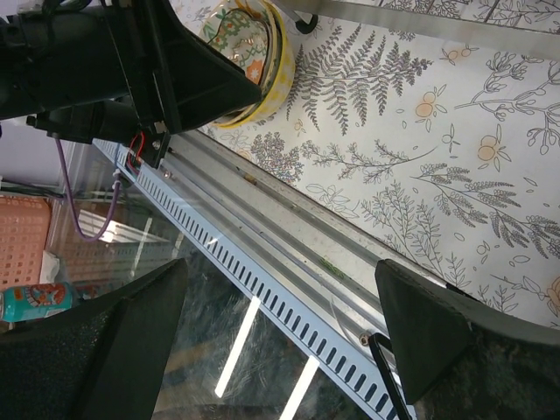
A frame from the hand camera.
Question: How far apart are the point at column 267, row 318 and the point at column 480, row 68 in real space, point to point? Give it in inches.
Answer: About 11.5in, straight-line.

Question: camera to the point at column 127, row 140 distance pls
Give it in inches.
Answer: About 21.2in from the camera.

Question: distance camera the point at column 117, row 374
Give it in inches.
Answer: Roughly 3.4in from the viewpoint.

